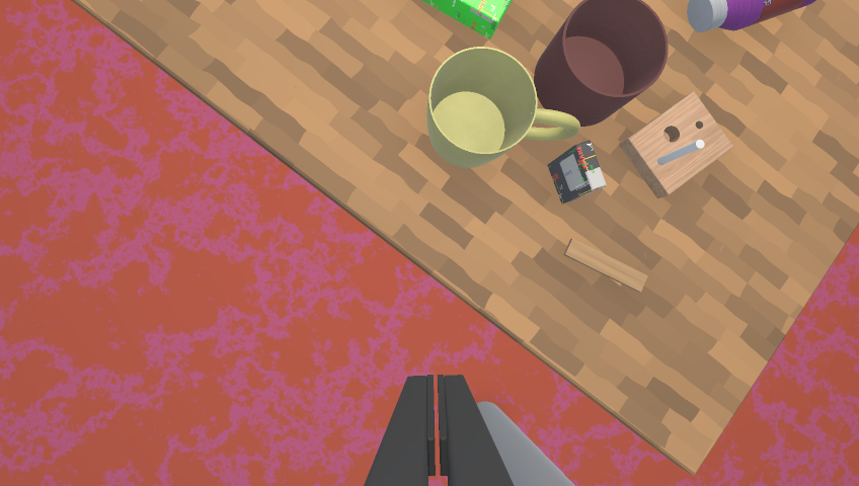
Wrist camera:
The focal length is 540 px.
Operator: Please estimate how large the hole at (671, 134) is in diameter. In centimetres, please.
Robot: 1.3 cm
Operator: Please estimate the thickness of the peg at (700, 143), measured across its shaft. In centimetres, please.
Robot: 0.6 cm
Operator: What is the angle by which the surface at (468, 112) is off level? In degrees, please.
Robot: 0 deg
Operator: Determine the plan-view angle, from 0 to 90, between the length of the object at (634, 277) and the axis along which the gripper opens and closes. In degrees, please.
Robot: 27 deg
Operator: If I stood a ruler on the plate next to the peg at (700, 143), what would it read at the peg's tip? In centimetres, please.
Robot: 5.2 cm
